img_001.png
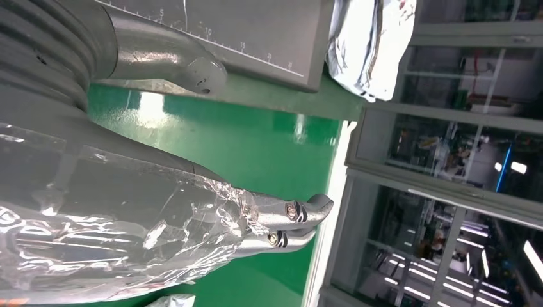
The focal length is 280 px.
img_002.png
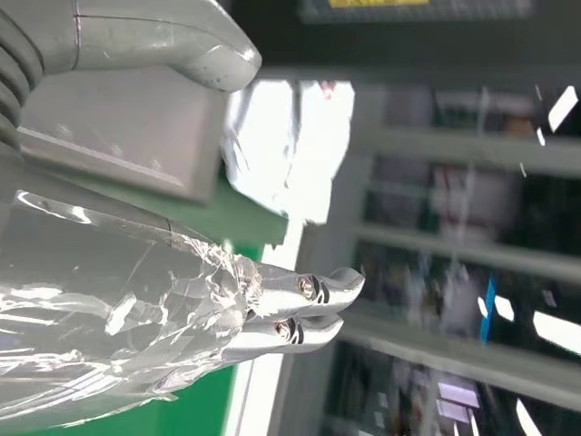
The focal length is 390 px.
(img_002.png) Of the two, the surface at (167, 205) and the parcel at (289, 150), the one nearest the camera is the surface at (167, 205).
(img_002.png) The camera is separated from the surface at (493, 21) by 33.2 cm.
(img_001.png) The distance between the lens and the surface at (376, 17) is 50.7 cm.
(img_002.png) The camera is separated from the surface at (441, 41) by 34.6 cm.
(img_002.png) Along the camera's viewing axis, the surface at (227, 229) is 56.1 cm out.
